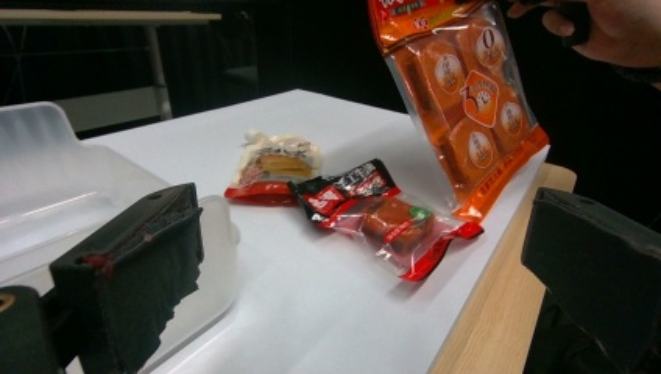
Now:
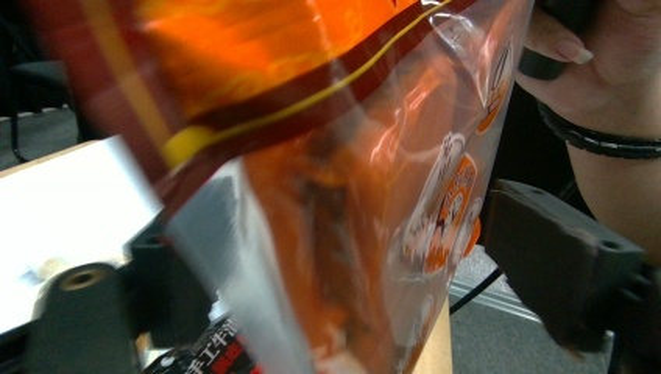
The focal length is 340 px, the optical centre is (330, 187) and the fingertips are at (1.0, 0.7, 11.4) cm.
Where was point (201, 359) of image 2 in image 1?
[346, 179]
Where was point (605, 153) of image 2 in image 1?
out of view
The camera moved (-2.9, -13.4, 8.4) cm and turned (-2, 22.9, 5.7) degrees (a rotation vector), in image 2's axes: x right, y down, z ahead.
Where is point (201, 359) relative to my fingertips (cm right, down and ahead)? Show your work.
Match in image 1: (346, 179)
Lens distortion: small
With the camera's turn undone = (346, 179) rotated by (2, -22.9, -5.7) degrees = (203, 172)
Disparity in y = 172 - 359 = -187 px
Pixels from centre = 172 - 187 = -15 px
Depth = (focal length * move down - pixels from centre * move ahead) / disparity = (340 * (-13.4) - (-15) * 8.4) / (-187) = (-4556 - (-126)) / (-187) = -4430 / (-187) = 23.7 cm
Right of the camera: about -9.1 cm
Down from the camera: about 12.1 cm
From the fingertips = (right, down, depth) - fingertips = (-9.1, 12.1, 23.7) - (1.0, 0.7, 11.4) = (-10.1, 11.4, 12.3) cm
If I closed now, would that point be between the fingertips? no
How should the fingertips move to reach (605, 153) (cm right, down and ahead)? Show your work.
Match in image 1: out of view, so can't triangulate
Estimated depth: about 24.5 cm
Right of the camera: about 20.1 cm
Down from the camera: about -2.5 cm
From the fingertips = (right, down, depth) - fingertips = (20.1, -2.5, 24.5) - (1.0, 0.7, 11.4) = (19.1, -3.2, 13.1) cm
If I closed now, would that point be between the fingertips? no
